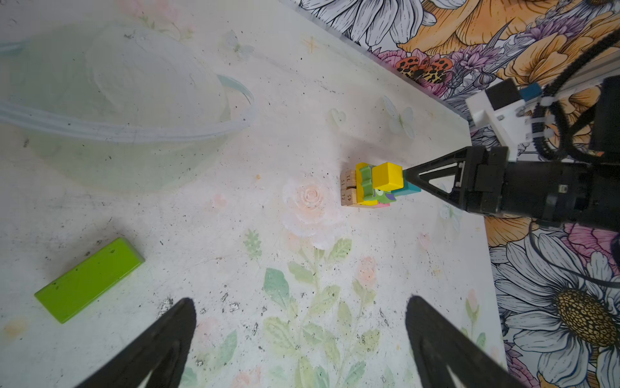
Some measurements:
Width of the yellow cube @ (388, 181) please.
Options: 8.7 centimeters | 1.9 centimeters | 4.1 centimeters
4.1 centimeters
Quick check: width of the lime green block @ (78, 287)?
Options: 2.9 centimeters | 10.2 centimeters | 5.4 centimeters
2.9 centimeters
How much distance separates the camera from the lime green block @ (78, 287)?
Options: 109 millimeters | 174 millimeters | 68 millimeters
174 millimeters
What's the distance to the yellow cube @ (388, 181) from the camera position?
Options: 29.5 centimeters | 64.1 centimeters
29.5 centimeters
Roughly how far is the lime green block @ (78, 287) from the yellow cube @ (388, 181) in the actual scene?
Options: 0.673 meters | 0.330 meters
0.330 meters
